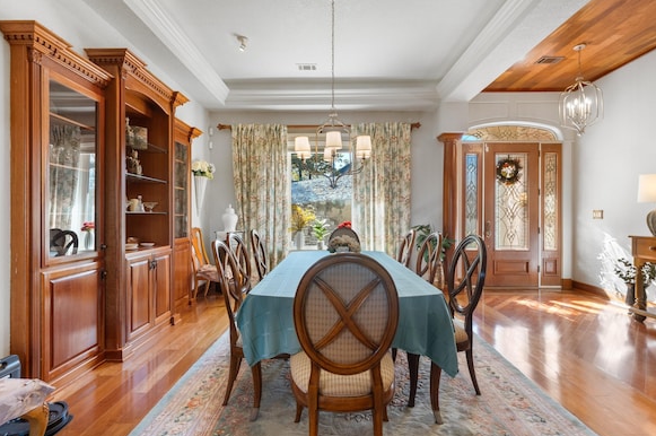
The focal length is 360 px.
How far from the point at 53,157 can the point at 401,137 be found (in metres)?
4.40

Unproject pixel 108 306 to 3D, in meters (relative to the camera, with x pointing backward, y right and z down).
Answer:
(-2.93, -1.75, 0.71)

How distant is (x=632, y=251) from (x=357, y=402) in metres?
4.20

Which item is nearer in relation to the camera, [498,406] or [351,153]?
[498,406]

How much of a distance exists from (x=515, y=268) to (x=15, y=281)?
6.01m

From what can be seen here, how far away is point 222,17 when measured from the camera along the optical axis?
3510 mm

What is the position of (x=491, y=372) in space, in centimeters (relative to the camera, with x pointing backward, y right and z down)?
(-270, 122, 115)

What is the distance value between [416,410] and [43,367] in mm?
2323

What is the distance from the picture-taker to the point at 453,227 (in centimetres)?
545

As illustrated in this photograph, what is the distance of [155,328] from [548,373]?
342 cm

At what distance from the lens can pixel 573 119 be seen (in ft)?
14.0

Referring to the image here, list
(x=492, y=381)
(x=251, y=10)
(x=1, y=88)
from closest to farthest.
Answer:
(x=1, y=88) < (x=492, y=381) < (x=251, y=10)

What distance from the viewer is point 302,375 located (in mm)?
1705

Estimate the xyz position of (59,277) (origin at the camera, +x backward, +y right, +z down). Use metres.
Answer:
(-2.45, -1.79, 0.39)

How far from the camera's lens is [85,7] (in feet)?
9.44

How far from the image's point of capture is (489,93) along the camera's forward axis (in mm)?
5634

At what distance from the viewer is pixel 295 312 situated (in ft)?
5.04

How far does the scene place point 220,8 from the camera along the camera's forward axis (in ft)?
11.0

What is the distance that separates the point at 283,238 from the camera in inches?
223

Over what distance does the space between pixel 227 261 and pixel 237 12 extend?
2.49 metres

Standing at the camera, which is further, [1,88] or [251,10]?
[251,10]

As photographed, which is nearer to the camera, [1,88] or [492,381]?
[1,88]

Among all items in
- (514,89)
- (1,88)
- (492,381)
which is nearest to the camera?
(1,88)
